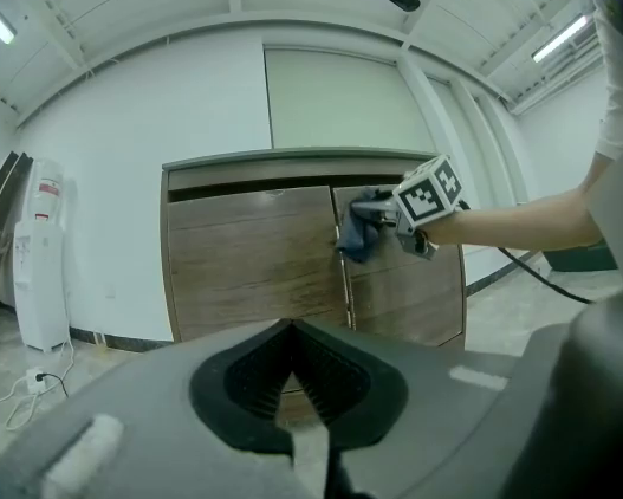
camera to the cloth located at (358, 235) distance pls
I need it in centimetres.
35.4
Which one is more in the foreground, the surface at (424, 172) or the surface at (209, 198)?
surface at (424, 172)
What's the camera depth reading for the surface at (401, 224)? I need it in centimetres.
28.2
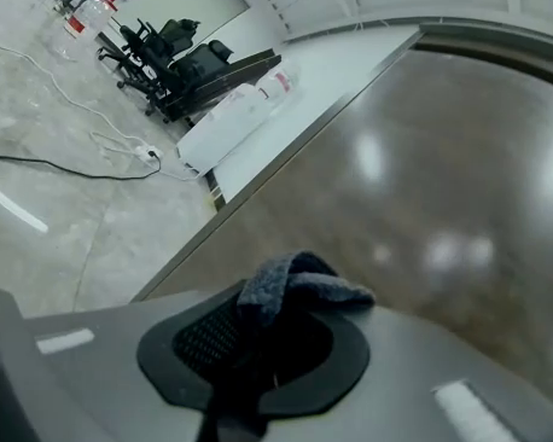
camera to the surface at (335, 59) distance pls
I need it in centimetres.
127.6
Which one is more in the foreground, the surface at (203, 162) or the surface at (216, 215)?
surface at (216, 215)
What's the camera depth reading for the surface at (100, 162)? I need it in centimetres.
45.0
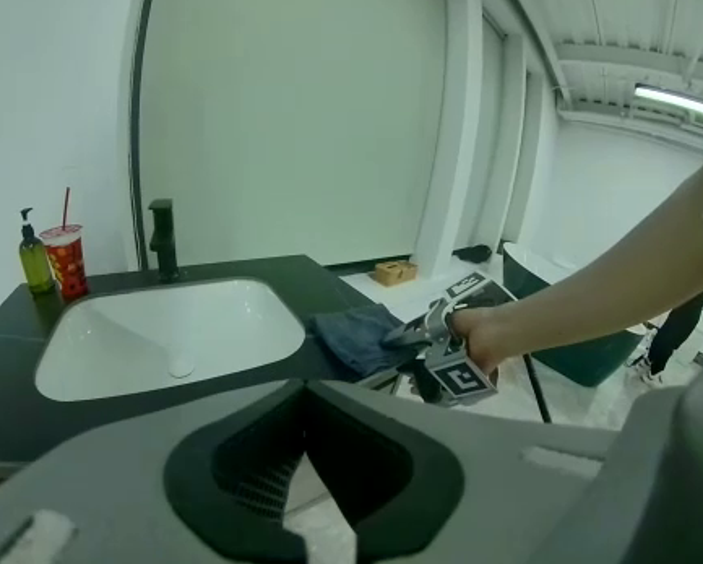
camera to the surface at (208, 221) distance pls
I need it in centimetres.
75.5
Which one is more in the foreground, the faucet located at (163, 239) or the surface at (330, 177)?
faucet located at (163, 239)
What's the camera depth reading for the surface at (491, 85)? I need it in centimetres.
148.9
